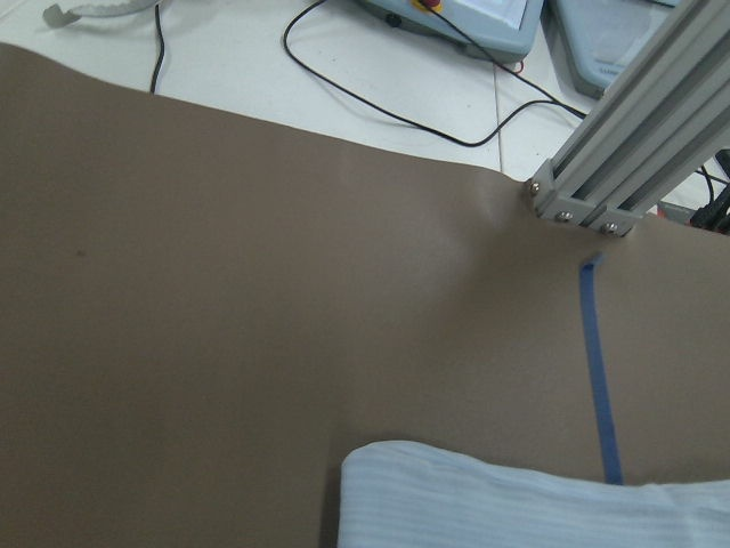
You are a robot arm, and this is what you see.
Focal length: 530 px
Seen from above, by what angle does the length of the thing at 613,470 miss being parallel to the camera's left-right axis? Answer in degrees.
82
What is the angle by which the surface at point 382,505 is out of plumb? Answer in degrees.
73
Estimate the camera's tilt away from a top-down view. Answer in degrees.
33
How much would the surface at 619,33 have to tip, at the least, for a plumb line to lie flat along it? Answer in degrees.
89
